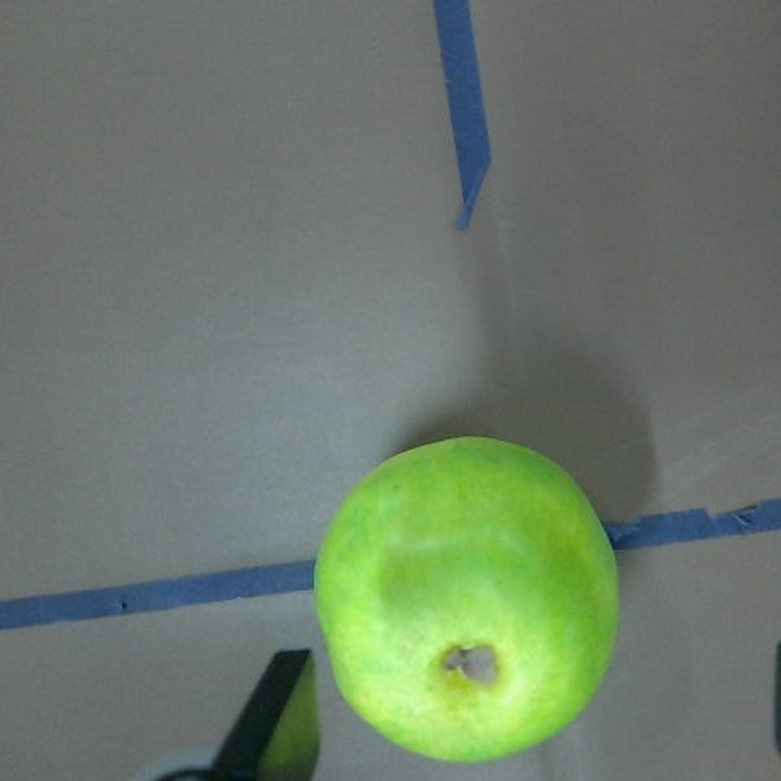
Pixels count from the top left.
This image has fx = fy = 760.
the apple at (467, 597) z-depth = 16.9 centimeters
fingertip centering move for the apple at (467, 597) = left 1.6 centimeters / up 1.1 centimeters
